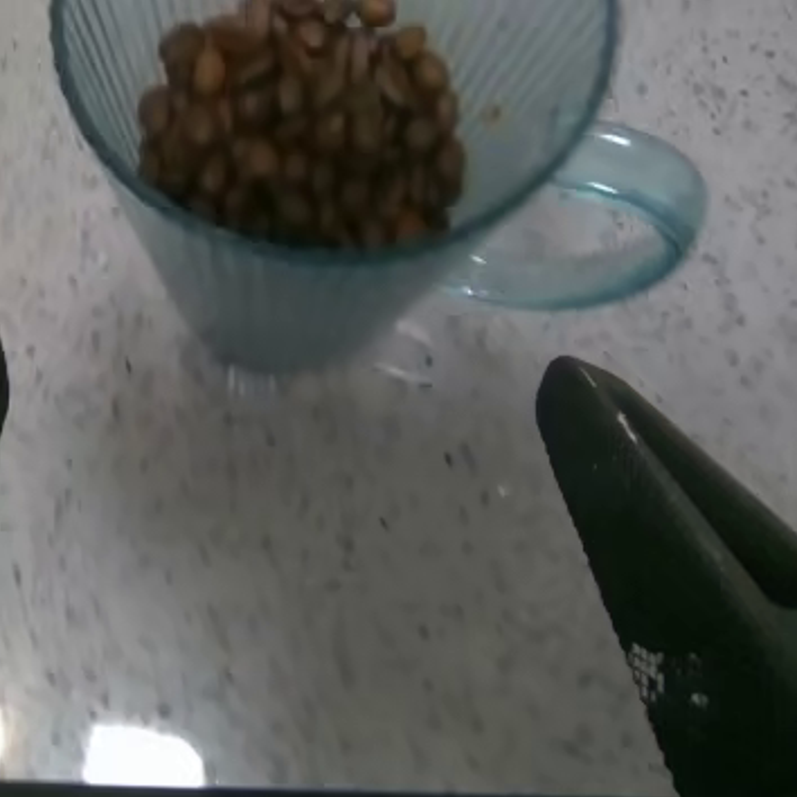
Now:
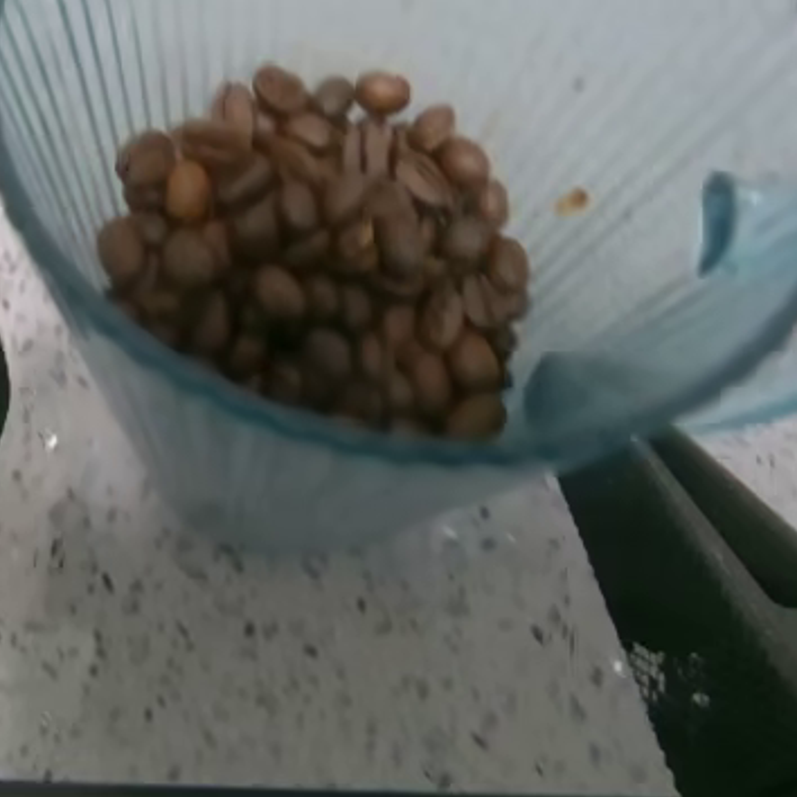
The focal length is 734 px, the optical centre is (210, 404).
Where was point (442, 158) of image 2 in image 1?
[412, 67]
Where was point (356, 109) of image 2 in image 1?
[354, 18]
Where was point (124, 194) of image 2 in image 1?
[164, 68]
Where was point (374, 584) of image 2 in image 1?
[328, 400]
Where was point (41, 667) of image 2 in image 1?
[73, 420]
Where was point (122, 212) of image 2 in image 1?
[161, 81]
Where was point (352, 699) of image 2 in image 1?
[293, 478]
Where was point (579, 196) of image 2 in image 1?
[496, 111]
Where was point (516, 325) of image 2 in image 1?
[449, 209]
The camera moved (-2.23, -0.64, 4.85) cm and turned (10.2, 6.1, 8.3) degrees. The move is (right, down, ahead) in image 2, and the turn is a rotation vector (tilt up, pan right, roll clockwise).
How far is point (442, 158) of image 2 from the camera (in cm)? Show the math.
In image 1: (412, 67)
Lens distortion: small
With the camera's turn undone = (412, 67) rotated by (-10.2, -6.1, -8.3) degrees = (283, 202)
Shift in x = 283 - 442 = -159 px
Pixels from centre = 283 - 210 = 73 px
Depth = (focal length * move right - pixels from centre * move ahead) / shift = (734 * (-2.23) - 73 * 4.85) / (-159) = (-1636.82 - 354.05) / (-159) = -1990.87 / (-159) = 12.5 cm
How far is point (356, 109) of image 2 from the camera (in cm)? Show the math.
In image 1: (354, 18)
Lens distortion: small
With the camera's turn undone = (354, 18) rotated by (-10.2, -6.1, -8.3) degrees = (224, 165)
Shift in x = 224 - 356 = -132 px
Pixels from centre = 224 - 210 = 14 px
Depth = (focal length * move right - pixels from centre * move ahead) / shift = (734 * (-2.23) - 14 * 4.85) / (-132) = (-1636.82 - 67.9) / (-132) = -1704.72 / (-132) = 12.9 cm
